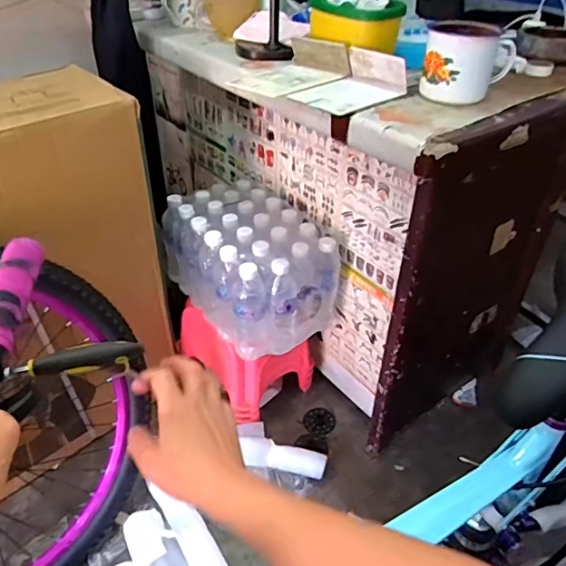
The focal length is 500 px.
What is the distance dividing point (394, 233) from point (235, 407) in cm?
52.5

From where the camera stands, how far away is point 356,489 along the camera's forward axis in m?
1.10

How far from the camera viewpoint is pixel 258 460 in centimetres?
106.5

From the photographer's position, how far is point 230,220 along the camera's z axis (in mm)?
1036

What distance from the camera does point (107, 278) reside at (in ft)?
3.25

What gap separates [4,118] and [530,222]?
3.209 ft

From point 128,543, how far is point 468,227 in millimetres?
911

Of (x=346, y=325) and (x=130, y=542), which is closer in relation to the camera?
(x=130, y=542)

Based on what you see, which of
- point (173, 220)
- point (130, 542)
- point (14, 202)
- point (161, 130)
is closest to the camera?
point (14, 202)

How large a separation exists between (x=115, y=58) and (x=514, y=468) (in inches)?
39.97

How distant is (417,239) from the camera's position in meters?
0.78

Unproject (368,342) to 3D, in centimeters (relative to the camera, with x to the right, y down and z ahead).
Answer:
(18.4, 12.8, 108.5)

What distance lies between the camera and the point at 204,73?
972 mm

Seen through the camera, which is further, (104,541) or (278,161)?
(278,161)

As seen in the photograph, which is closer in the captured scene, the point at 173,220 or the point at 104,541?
the point at 104,541

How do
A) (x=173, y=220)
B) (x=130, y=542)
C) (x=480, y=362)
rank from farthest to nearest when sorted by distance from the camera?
1. (x=480, y=362)
2. (x=173, y=220)
3. (x=130, y=542)

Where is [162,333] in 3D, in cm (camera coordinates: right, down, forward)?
(-27.0, 11.3, 113.4)

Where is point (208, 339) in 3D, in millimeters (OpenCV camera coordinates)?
(-166, 126, 1122)

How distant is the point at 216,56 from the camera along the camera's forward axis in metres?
0.94

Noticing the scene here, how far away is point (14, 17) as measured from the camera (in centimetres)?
126.8

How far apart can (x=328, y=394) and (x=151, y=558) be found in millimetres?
565

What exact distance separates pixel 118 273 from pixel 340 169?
481 millimetres

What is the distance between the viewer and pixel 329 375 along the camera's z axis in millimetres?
1292
